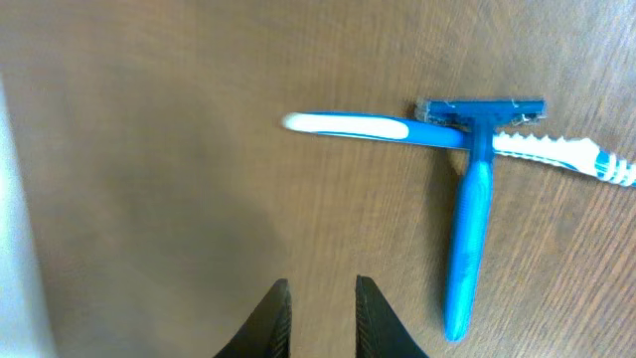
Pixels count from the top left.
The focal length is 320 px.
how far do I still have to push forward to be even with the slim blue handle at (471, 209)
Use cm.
~4.0cm.
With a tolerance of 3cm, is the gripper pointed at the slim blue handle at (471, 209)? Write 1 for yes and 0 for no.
0
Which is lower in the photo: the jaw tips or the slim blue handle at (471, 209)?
The jaw tips.
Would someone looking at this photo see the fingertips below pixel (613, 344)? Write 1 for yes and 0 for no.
0.
